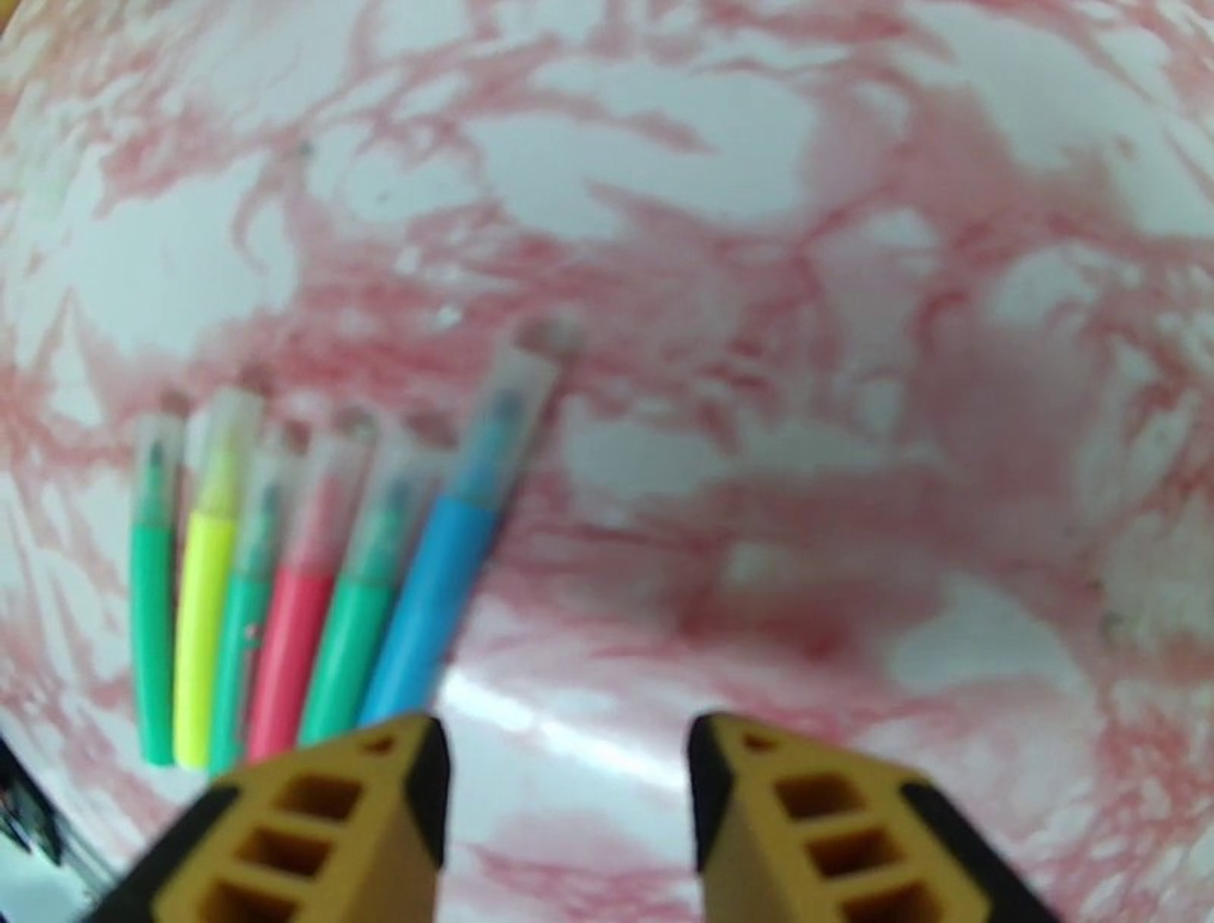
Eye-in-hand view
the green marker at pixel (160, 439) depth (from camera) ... 0.166m
